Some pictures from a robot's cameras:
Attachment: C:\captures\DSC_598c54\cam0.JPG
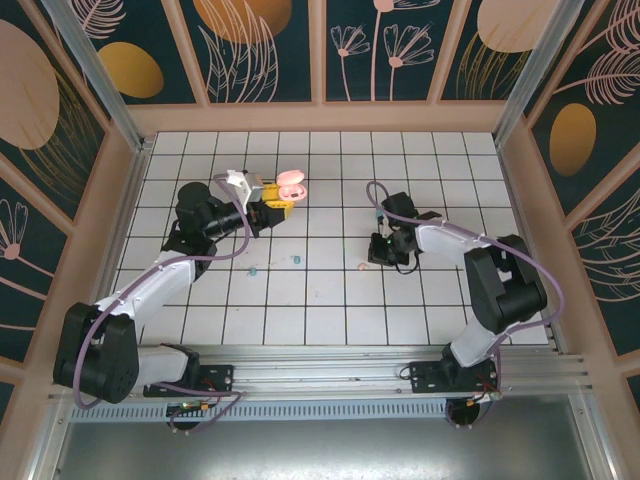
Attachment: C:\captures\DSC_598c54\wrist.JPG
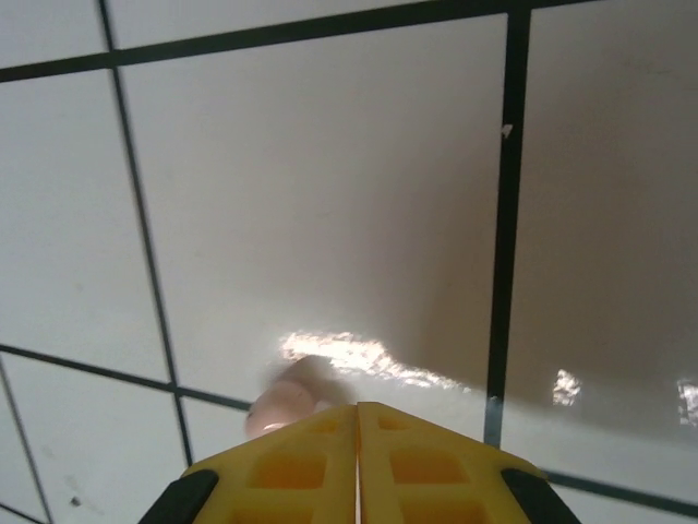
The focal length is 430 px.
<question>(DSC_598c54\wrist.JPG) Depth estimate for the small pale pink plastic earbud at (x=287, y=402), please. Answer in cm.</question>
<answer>approximately 11.6 cm</answer>
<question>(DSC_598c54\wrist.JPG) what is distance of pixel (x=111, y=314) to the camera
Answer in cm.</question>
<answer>approximately 14.3 cm</answer>
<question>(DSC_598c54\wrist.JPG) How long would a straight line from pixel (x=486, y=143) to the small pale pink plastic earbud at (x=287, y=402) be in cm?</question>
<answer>approximately 8.1 cm</answer>
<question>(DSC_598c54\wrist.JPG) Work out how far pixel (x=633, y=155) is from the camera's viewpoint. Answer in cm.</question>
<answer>approximately 7.5 cm</answer>
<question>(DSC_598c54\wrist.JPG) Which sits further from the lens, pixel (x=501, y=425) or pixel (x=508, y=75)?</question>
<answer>pixel (x=501, y=425)</answer>
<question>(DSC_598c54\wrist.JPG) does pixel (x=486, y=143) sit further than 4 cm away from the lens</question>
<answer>yes</answer>
